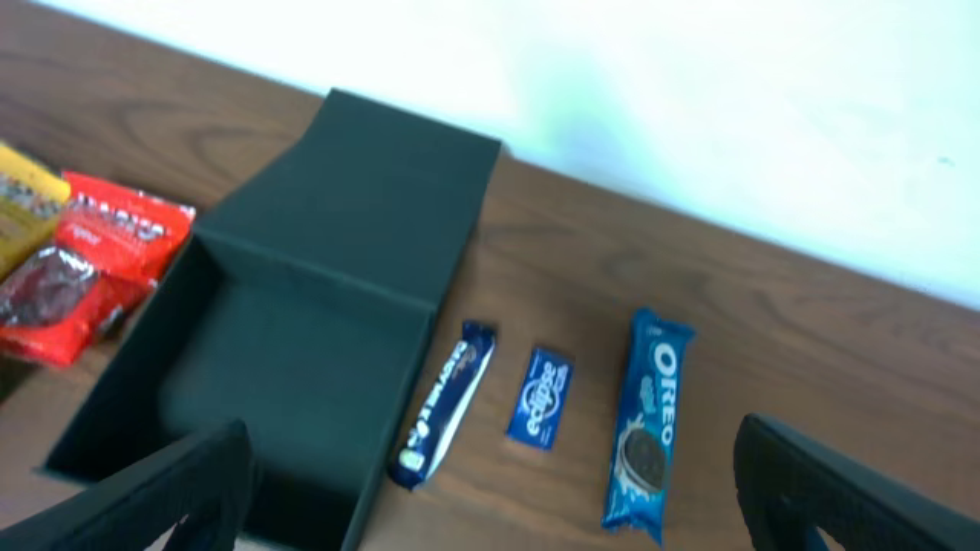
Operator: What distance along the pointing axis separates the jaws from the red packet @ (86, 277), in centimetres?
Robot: I'd say 28.5 cm.
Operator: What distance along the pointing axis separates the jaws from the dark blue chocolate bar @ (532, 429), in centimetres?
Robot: I'd say 24.8 cm.
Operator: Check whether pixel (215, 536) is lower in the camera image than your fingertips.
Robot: Yes.
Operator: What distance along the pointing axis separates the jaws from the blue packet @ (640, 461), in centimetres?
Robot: I'd say 22.4 cm.
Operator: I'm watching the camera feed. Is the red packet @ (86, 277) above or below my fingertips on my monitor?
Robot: The red packet @ (86, 277) appears above the fingertips in the photo.
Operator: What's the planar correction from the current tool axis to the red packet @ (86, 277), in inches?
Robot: The alignment correction needed for the red packet @ (86, 277) in gripper coordinates is 12.7 in to the left and 3.8 in down.
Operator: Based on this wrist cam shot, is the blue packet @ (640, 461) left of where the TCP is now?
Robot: No
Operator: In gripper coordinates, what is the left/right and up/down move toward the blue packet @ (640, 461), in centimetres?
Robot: The gripper should go 12.2 cm to the right and 22.7 cm down.
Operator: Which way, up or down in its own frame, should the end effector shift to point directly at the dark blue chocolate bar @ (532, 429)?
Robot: Move down.
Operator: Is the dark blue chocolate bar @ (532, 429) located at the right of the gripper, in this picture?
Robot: Yes
